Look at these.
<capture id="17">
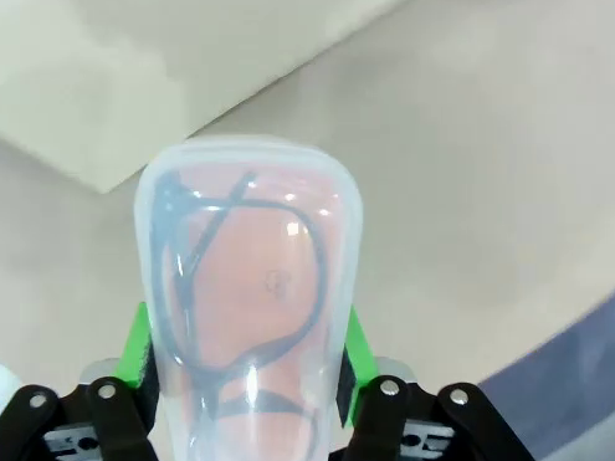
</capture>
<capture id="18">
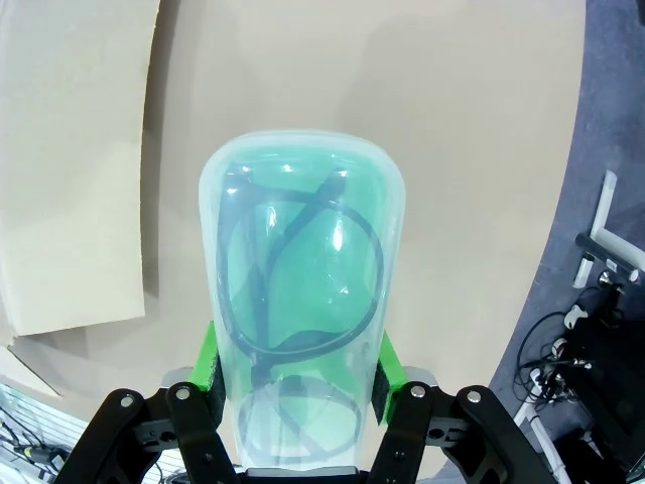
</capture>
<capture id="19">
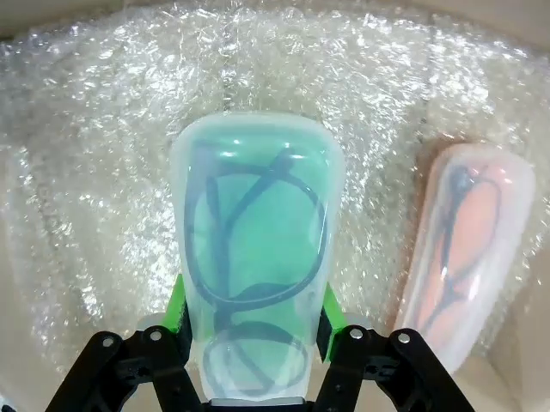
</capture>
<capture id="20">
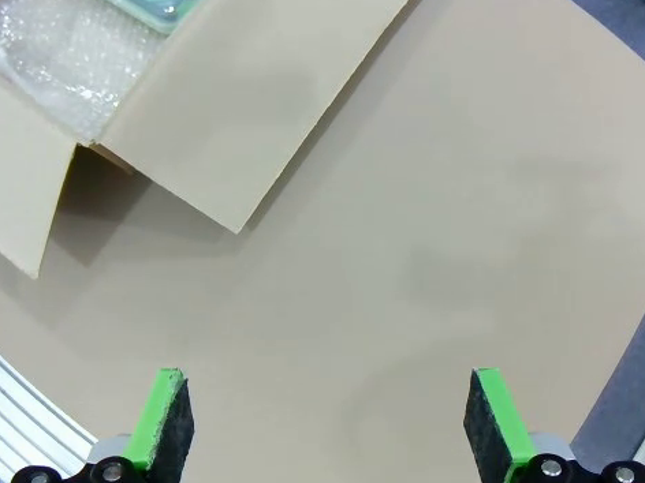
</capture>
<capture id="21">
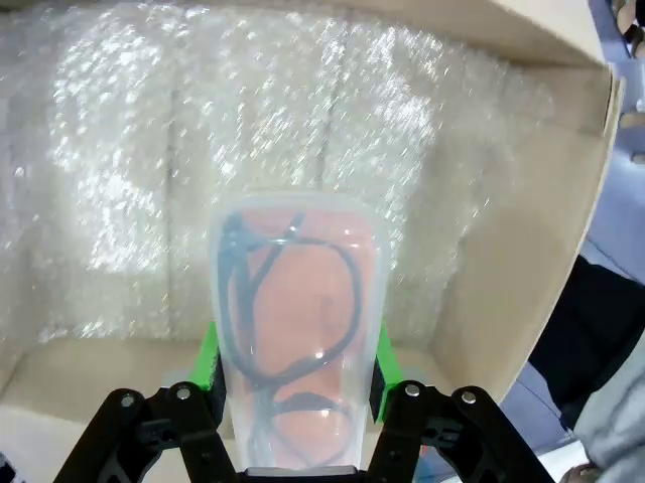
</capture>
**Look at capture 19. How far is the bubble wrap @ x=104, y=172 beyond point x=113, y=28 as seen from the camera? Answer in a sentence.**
Behind point x=113, y=28, at a greater camera distance, sits the bubble wrap @ x=104, y=172, by 36 mm.

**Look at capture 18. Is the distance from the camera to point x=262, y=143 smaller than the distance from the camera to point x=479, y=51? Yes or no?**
yes

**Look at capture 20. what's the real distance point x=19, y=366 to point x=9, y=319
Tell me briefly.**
distance from point x=19, y=366 to point x=9, y=319 is roughly 43 mm

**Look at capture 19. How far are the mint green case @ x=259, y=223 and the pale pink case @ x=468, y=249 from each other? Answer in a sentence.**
The Euclidean distance from the mint green case @ x=259, y=223 to the pale pink case @ x=468, y=249 measures 114 mm.

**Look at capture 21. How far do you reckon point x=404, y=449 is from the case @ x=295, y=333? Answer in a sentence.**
The case @ x=295, y=333 lies at a distance from point x=404, y=449 of about 56 mm.

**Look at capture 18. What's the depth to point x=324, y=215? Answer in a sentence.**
From where the picture was taken, point x=324, y=215 is about 100 mm away.

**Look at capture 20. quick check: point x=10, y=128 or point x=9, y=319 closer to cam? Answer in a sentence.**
Checking point x=10, y=128 against point x=9, y=319, the one with less depth is point x=10, y=128.

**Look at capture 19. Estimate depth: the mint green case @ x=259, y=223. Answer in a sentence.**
Relative to the camera, the mint green case @ x=259, y=223 sits at a depth of 103 mm.

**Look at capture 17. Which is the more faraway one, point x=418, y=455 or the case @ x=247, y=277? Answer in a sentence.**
Between point x=418, y=455 and the case @ x=247, y=277, the more distant from the lens is the case @ x=247, y=277.

